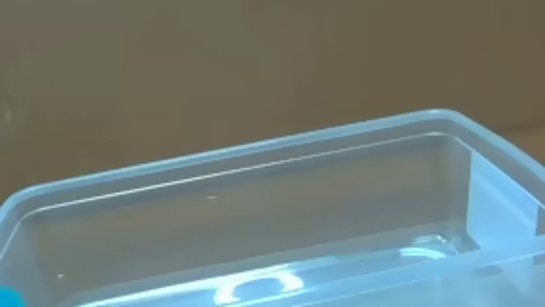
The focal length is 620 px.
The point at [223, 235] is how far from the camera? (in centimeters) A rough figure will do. 46 centimeters
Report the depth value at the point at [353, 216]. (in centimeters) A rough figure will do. 47 centimeters
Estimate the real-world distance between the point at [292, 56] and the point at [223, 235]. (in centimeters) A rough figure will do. 22 centimeters
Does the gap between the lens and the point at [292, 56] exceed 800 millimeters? No
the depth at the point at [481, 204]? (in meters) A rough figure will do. 0.40 meters
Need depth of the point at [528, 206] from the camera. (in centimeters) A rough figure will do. 34 centimeters
